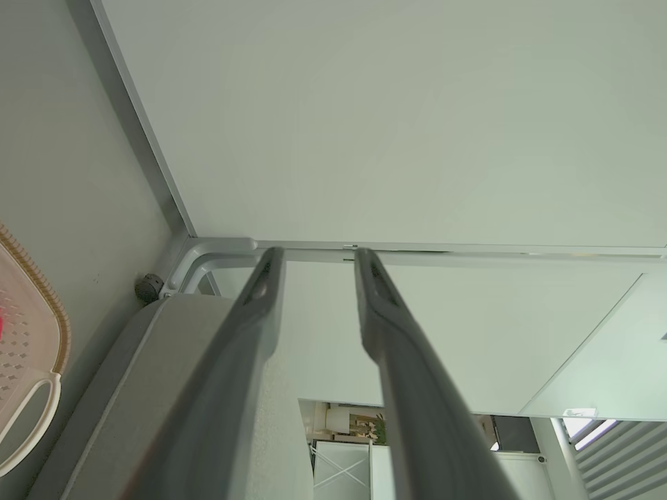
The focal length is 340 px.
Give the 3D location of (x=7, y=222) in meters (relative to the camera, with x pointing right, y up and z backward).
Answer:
(-0.459, 0.038, -0.436)

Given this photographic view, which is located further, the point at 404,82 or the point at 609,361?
the point at 609,361

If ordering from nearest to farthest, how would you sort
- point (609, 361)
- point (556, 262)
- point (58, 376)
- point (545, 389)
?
1. point (58, 376)
2. point (556, 262)
3. point (609, 361)
4. point (545, 389)

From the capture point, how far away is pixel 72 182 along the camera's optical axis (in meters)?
0.549

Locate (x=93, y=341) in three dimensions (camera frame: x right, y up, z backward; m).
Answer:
(-0.454, -0.175, -0.614)

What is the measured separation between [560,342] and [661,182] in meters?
0.606

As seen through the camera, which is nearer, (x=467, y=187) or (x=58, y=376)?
(x=58, y=376)

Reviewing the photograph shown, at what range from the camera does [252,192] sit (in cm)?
75.5

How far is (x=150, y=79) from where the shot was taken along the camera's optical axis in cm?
58.0

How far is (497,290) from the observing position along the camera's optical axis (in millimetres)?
945

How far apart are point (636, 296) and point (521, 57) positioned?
28.99 inches

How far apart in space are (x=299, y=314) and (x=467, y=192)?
0.621 m

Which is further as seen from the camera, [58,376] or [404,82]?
[404,82]

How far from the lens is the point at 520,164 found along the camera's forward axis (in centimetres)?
67.2

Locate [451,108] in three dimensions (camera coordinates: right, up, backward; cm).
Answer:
(20.8, 24.8, -60.2)

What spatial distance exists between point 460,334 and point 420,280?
0.305m

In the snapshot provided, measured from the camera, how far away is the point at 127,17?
1.668 ft

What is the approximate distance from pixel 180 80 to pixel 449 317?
0.928 meters

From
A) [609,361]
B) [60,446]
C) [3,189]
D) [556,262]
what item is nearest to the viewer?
[3,189]

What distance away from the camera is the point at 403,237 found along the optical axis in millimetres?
830

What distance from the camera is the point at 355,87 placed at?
58.1 centimetres

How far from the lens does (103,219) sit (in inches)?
24.58

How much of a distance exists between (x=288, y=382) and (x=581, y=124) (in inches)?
29.53
